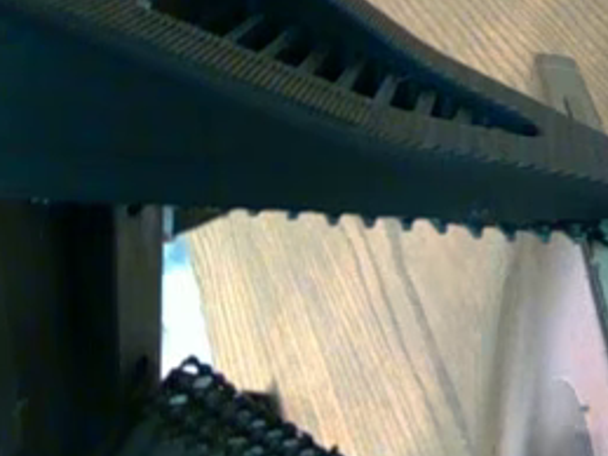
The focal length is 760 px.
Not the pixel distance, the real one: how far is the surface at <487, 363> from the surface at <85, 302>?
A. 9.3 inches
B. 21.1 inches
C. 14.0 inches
A
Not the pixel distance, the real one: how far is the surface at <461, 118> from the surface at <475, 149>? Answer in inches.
0.4 inches
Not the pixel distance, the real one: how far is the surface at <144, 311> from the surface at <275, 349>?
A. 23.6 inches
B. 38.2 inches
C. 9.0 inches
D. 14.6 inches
D
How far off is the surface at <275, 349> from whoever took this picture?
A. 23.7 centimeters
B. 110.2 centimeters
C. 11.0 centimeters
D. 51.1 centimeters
D
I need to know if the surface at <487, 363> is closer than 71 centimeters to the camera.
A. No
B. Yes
B
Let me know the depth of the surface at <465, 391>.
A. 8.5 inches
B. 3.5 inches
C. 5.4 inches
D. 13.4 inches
D
